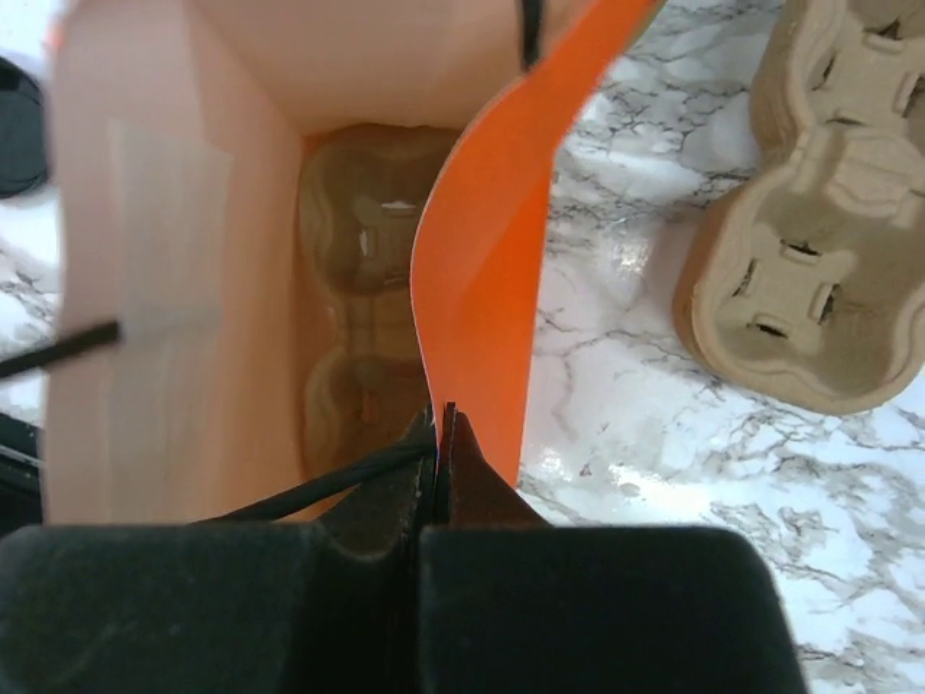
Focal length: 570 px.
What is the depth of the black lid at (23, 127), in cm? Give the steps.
True size: about 7.7 cm
Edge pixels: (23, 71), (23, 193)
Size in pixels = 193 - 71 = 122 px
Depth = focal length * true size / size in pixels = 570 * 7.7 / 122 = 36.0 cm
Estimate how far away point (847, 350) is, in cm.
27.6
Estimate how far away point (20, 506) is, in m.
0.409
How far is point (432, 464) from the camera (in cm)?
10.7
